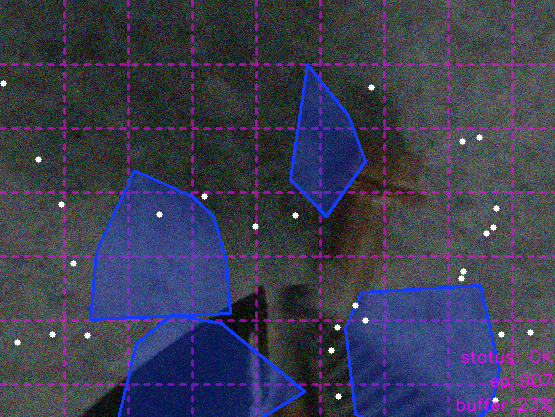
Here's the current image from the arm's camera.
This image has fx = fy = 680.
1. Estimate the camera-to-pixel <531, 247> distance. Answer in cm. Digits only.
14.2
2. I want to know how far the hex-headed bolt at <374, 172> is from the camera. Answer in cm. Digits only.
13.3
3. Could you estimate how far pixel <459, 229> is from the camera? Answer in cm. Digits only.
14.0
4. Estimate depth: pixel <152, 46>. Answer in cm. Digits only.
13.0
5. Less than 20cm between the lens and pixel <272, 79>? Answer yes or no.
Yes.
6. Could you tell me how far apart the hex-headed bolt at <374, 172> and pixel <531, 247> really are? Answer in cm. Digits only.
3.9
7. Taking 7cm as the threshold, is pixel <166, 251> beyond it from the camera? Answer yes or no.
Yes.
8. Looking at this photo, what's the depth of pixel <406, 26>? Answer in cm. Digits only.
13.3
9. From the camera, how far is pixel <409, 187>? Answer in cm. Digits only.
13.5
